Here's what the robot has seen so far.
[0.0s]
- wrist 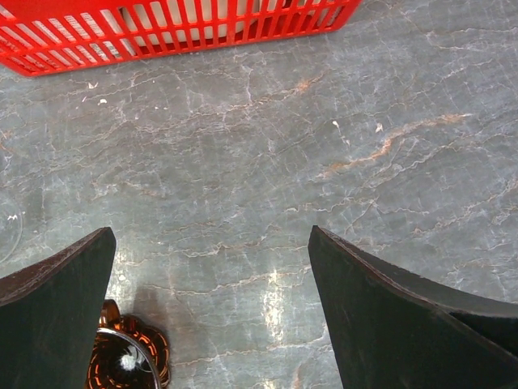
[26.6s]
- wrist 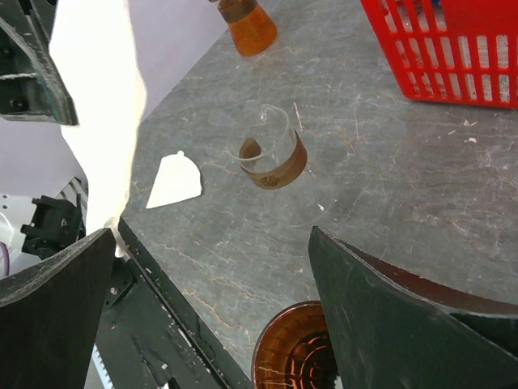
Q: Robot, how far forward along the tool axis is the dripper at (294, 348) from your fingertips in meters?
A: About 0.010 metres
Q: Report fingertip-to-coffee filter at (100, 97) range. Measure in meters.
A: About 0.074 metres
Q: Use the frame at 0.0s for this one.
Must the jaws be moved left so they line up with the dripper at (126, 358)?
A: Yes
